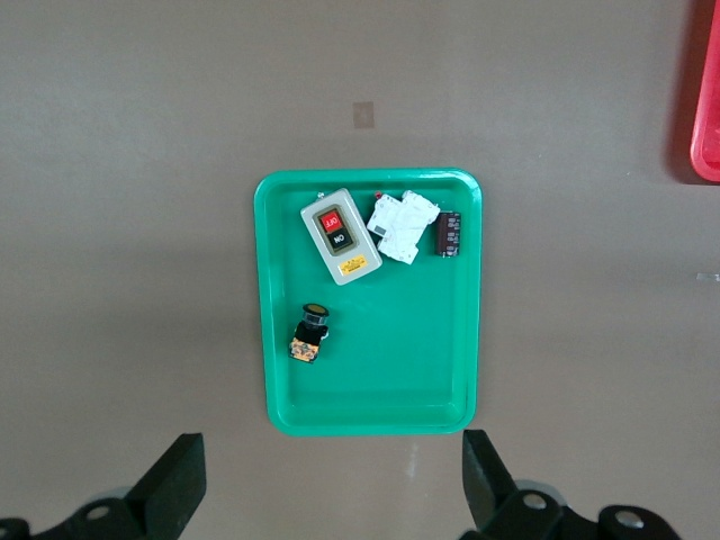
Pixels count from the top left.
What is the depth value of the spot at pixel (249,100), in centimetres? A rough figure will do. 51
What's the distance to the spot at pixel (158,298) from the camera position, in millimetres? 553
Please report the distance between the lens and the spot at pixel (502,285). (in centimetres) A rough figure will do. 55
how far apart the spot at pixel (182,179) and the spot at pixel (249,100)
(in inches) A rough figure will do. 5
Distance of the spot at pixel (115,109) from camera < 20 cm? no
